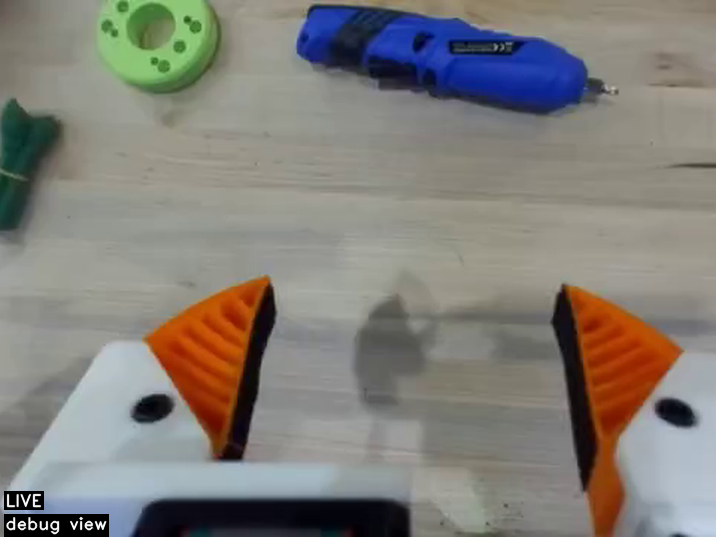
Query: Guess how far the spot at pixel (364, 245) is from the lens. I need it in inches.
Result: Around 15.9 inches
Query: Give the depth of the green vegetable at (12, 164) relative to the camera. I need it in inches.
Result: Around 16.9 inches
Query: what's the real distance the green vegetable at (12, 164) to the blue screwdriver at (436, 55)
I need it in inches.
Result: Around 12.8 inches
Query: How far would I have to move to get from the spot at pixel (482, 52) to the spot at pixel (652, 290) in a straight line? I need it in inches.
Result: Around 8.0 inches
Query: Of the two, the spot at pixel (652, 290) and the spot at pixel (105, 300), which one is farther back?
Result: The spot at pixel (105, 300)
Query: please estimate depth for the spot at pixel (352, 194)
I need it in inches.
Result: Around 16.1 inches
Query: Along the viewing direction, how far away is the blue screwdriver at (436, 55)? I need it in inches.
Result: Around 14.4 inches
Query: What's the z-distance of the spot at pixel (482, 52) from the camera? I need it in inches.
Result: Around 14.1 inches
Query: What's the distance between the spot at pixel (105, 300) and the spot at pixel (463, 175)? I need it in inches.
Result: Around 11.3 inches
